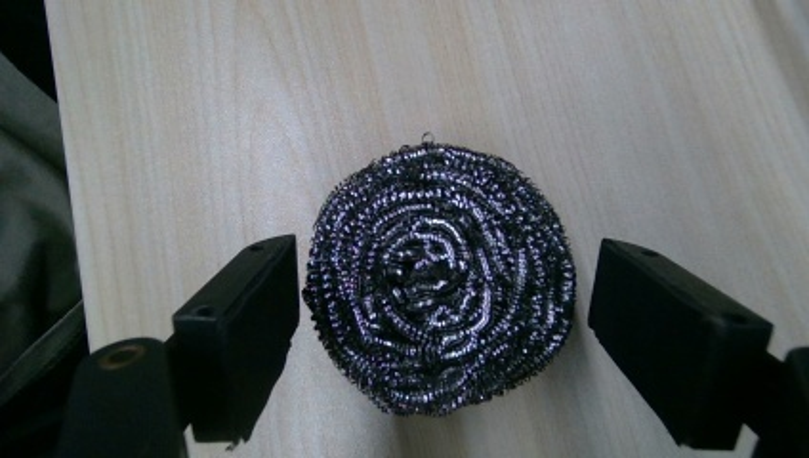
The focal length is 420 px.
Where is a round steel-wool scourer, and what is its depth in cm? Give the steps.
Position in the image: (439, 291)
Endpoints: (319, 332), (558, 221)
Span in the image = √((558 − 319)² + (332 − 221)²) = 264 px
True span ≈ 5.5 cm
Distance = focal length × true span ÷ span in the image = 420 × 5.5 ÷ 264 = 8.8 cm
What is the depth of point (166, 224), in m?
0.130
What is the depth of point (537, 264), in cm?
8.2
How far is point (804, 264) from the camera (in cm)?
11.1
